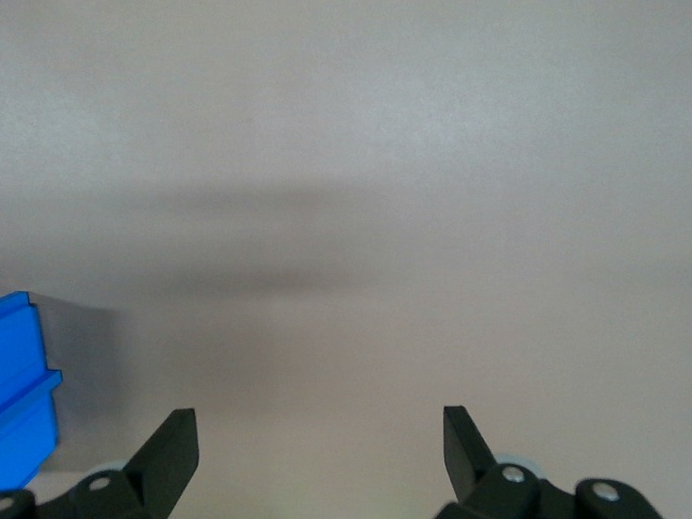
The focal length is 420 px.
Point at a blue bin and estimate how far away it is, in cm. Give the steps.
Pixel: (27, 383)
Edges: (30, 304), (30, 479)
Size in the image = 479 - 304 = 175 px
True size ≈ 23.6 cm
Depth = focal length × true size / size in the image = 420 × 23.6 / 175 = 56.6 cm
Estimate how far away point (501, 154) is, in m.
0.498
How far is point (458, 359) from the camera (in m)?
0.567
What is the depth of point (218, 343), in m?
0.567
